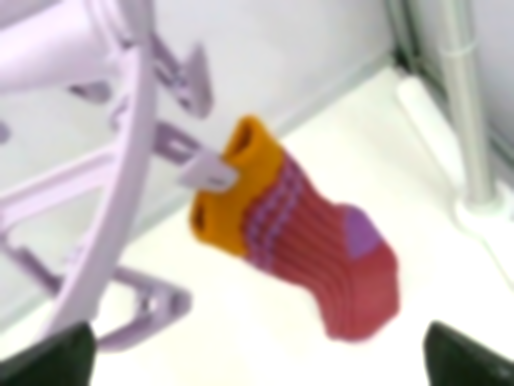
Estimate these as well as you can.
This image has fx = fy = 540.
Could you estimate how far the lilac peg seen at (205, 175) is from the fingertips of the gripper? Straight-line range from the fingertips to the lilac peg seen at (205, 175): 11cm.
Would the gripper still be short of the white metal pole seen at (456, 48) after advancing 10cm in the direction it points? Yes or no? yes
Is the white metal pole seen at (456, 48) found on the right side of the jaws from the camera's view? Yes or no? yes
